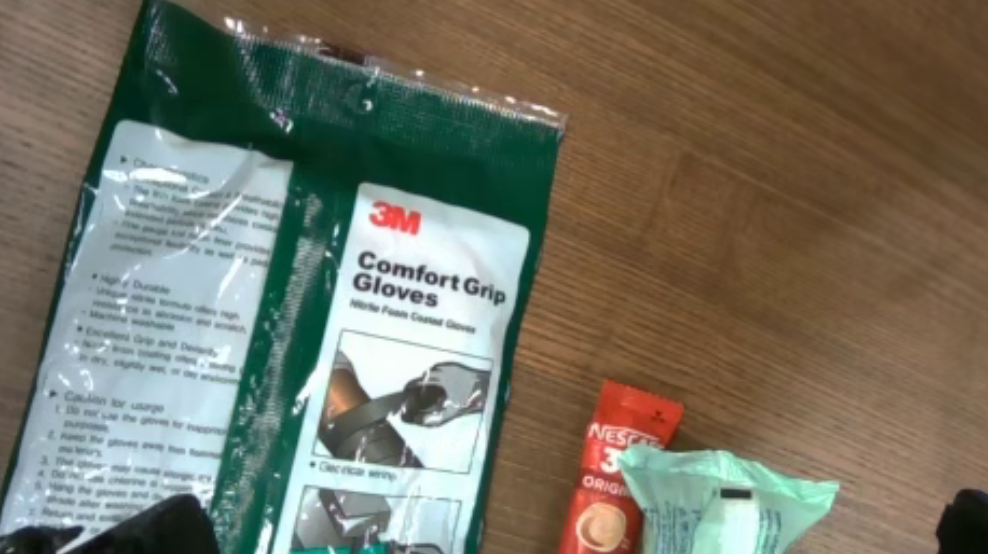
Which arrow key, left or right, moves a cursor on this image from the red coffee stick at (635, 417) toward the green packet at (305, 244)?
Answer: left
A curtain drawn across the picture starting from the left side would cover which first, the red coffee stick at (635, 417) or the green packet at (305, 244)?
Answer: the green packet
